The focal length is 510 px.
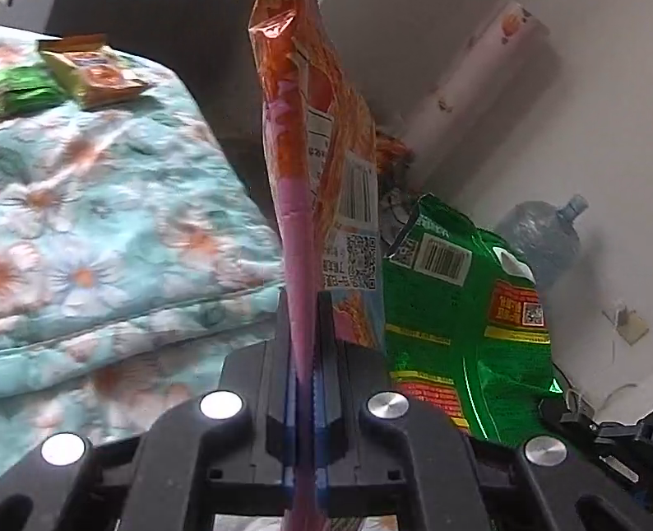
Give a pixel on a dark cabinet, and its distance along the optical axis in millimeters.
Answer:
(140,6), 982 millimeters

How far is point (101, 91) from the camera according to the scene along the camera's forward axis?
0.407 meters

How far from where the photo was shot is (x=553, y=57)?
1443 millimetres

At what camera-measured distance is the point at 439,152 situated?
5.250ft

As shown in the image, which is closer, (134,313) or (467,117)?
(134,313)

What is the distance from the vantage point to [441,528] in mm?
61

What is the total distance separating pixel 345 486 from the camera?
0.075 metres

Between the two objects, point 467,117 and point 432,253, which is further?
point 467,117

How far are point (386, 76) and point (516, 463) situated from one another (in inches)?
71.93

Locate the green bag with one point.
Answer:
[469,319]

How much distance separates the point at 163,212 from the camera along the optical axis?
373 mm

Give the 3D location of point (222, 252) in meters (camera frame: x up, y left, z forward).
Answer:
(0.009, 0.080, 0.387)

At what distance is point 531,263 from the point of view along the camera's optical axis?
143.6cm

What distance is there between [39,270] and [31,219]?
45 millimetres

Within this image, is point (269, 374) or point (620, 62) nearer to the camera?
point (269, 374)

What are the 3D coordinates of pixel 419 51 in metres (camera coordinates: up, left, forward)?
(0.771, -0.349, 1.710)

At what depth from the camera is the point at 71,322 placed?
27.4cm

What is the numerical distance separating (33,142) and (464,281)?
327mm

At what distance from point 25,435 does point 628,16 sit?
1.750m
